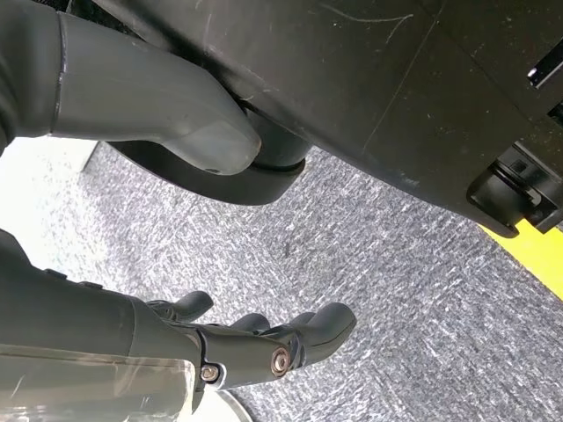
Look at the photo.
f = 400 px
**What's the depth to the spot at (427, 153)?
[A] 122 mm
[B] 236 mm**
A

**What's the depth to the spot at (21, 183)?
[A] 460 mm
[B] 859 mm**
B

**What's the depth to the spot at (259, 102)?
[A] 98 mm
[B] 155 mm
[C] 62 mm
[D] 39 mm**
A

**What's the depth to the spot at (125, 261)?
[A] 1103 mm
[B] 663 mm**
B

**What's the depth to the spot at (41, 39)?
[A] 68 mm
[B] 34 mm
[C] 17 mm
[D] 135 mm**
A

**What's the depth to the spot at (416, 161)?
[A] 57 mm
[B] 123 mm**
B

